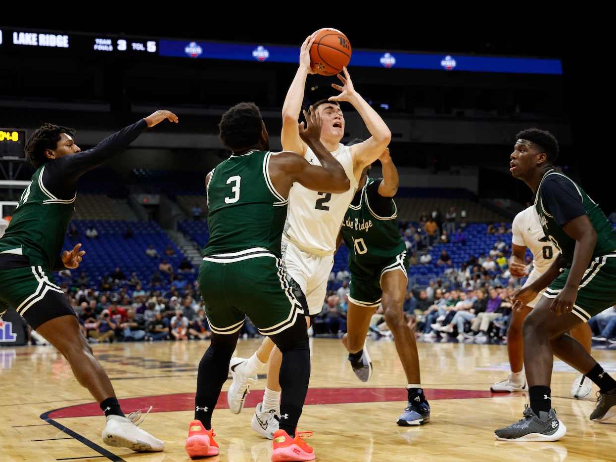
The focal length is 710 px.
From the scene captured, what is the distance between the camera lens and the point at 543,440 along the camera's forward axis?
433cm

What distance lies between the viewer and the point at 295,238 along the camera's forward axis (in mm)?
5023

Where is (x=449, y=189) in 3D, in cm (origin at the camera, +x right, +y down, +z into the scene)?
(695, -206, 3494)

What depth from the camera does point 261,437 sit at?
479 centimetres

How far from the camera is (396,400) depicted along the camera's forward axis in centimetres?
647

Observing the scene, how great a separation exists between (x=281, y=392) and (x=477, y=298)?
1308 centimetres

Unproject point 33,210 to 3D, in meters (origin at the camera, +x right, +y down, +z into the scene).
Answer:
(-1.77, -0.13, 4.58)

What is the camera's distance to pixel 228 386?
7980mm

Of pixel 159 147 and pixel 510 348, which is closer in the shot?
pixel 510 348

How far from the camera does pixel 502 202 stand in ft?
115

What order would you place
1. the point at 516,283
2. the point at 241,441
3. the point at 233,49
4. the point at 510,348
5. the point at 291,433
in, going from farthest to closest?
1. the point at 233,49
2. the point at 516,283
3. the point at 510,348
4. the point at 241,441
5. the point at 291,433

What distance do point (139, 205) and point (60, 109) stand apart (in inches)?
207

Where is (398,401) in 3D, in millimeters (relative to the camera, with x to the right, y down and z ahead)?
(808, 1534, 6364)

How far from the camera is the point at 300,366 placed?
3.93 m

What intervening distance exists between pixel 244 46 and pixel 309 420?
2760 cm

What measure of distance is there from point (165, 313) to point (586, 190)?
19796 mm

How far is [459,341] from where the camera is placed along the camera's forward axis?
15979 millimetres

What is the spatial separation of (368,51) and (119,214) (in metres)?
13.2

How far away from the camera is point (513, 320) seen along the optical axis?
670 cm

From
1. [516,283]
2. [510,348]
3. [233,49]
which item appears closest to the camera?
[510,348]

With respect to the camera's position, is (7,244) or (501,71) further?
(501,71)

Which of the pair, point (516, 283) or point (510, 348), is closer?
point (510, 348)

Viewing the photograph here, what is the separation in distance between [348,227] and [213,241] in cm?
215
